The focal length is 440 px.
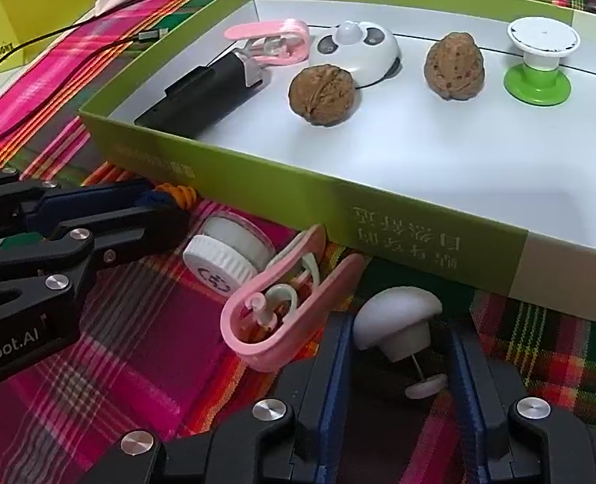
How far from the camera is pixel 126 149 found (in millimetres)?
187

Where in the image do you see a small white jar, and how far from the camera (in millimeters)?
(227,258), 130 millimeters

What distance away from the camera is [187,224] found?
0.553 ft

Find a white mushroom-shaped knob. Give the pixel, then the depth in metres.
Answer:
(398,319), 0.109 metres

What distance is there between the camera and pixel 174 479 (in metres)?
0.070

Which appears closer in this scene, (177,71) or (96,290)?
(96,290)

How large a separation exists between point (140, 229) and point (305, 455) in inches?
4.11

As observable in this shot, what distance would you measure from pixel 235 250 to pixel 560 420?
97 millimetres

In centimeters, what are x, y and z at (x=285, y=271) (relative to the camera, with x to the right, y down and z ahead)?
(-0.4, 0.9, 13.2)

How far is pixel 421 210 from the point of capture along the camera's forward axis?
11.2 centimetres

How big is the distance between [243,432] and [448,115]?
0.515 ft

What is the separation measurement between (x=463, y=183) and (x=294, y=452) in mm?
119

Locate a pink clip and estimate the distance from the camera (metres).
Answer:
(284, 301), 0.134 metres

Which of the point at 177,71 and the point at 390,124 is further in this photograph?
the point at 177,71

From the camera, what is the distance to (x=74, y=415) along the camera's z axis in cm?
13.8

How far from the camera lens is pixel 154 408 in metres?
0.133

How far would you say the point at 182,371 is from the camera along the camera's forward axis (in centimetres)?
13.9

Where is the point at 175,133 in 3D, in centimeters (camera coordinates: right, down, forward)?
(-6.1, -5.1, 20.3)

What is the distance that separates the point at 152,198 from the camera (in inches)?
6.55

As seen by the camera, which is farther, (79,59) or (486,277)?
(79,59)
